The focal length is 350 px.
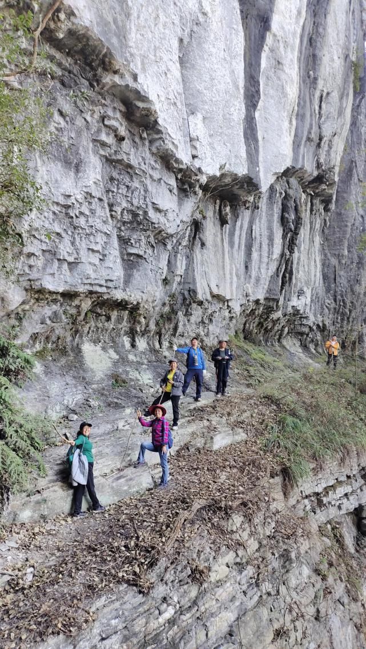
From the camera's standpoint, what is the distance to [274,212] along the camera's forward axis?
16688mm

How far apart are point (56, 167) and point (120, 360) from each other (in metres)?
5.23

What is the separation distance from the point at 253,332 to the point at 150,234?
10.1 metres

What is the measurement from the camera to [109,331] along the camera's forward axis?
10.5 metres

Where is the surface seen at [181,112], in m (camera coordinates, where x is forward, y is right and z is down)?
(10.09, -0.05, -6.11)

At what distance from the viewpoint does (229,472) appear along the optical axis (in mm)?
7305

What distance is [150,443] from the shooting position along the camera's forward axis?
6578 mm

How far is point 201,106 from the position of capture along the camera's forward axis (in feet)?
35.7

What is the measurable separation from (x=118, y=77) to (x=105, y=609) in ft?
33.1

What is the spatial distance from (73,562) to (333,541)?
273 inches

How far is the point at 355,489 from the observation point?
9875 mm

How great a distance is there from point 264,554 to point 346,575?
3.27 metres

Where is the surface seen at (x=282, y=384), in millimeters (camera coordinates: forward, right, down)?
(12656, 3606, 2164)

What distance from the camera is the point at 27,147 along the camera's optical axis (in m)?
6.87

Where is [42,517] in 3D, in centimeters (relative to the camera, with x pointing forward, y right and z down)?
(526, -211, 290)

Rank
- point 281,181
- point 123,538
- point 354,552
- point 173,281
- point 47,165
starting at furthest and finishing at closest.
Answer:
point 281,181 → point 173,281 → point 354,552 → point 47,165 → point 123,538

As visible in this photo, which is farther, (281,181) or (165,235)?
(281,181)

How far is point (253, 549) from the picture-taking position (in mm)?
6230

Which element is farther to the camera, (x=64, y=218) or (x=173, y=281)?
(x=173, y=281)

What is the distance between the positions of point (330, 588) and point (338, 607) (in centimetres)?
49

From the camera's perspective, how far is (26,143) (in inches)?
247

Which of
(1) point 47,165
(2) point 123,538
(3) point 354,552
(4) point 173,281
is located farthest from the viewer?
(4) point 173,281

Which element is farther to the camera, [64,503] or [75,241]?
[75,241]
